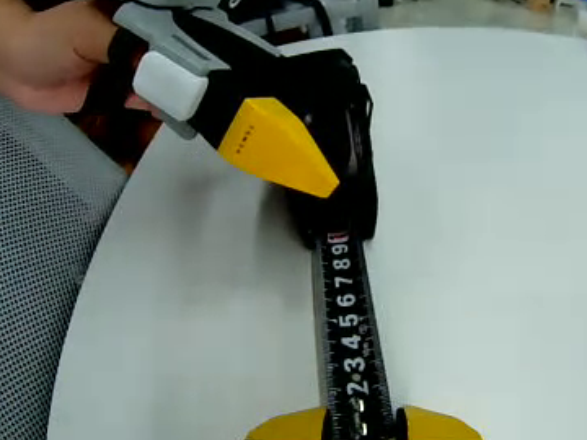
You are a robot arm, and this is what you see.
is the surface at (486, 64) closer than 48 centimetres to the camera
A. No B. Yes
B
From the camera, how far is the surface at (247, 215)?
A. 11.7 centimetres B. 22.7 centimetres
B
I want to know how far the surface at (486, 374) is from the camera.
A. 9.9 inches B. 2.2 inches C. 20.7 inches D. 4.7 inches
D
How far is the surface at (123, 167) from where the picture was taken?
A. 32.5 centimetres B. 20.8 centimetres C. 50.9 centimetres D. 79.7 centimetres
A
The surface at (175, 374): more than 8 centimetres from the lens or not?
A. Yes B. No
A
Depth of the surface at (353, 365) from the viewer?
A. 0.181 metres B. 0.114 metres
B
